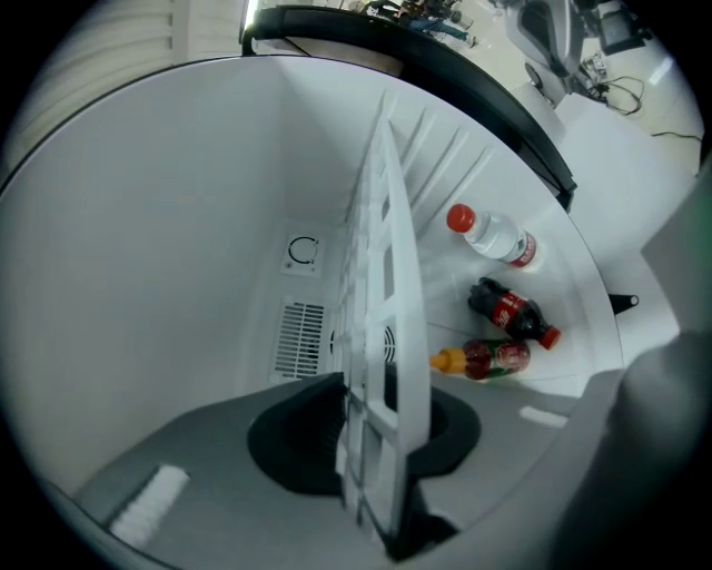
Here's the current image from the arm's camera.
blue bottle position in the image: No blue bottle in this image.
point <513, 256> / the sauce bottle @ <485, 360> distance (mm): 147
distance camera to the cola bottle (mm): 188
